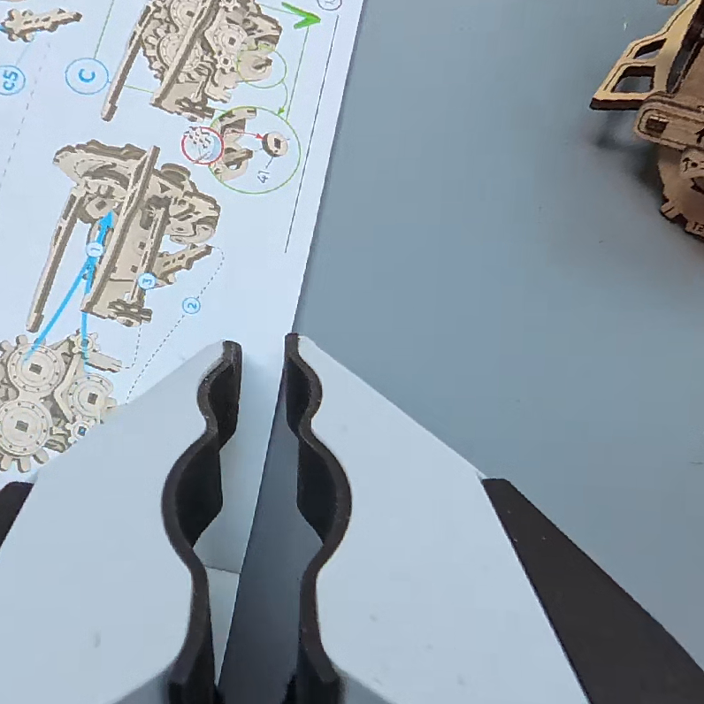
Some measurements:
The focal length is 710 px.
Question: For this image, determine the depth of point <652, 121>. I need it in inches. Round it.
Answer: 7 inches

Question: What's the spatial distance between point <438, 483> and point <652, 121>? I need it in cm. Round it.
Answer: 12 centimetres

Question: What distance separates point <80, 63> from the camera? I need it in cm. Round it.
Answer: 17 centimetres

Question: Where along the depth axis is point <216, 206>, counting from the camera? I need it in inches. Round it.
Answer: 7 inches

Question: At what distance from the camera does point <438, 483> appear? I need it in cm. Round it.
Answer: 10 centimetres

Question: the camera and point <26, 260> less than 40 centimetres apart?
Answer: yep

